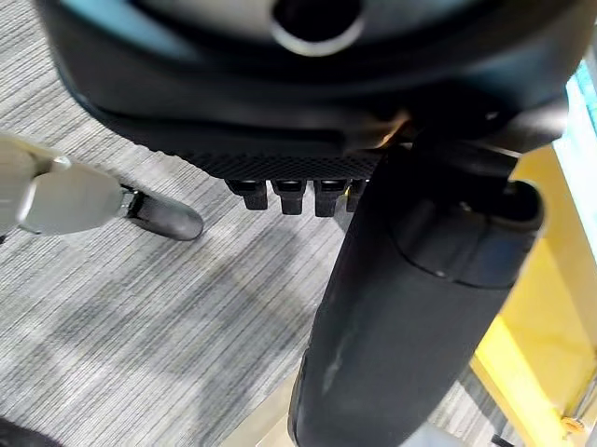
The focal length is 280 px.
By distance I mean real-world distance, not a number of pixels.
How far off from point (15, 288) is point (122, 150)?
0.276 meters

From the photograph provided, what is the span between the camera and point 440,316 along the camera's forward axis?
0.071m

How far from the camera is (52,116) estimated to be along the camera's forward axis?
18.86 inches

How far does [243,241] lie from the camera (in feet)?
1.846

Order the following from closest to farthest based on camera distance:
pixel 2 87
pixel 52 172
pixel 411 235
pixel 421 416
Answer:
pixel 411 235 < pixel 421 416 < pixel 52 172 < pixel 2 87

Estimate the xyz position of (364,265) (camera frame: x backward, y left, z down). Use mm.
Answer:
(-74, -13, 8)

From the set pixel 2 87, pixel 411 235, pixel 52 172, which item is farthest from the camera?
pixel 2 87

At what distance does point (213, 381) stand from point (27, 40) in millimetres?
686

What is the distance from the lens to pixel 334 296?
0.088 meters

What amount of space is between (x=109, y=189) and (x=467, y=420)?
3.476 feet

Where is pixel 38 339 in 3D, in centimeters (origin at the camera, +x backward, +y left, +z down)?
(-45.4, 44.0, 17.1)

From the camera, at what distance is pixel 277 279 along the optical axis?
588 millimetres

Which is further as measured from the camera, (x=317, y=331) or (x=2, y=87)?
(x=2, y=87)

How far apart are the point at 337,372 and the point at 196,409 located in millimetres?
561

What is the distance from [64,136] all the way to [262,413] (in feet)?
2.002

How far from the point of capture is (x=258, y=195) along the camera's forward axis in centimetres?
18.2

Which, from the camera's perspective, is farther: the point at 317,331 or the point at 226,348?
the point at 226,348

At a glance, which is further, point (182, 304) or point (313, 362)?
point (182, 304)

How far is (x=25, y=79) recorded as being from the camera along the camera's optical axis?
472mm

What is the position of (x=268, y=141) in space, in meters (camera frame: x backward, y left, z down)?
(-0.061, 0.009, -0.020)

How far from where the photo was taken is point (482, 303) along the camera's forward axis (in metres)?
0.068

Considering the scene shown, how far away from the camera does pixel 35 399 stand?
449mm

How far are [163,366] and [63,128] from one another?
0.443 m
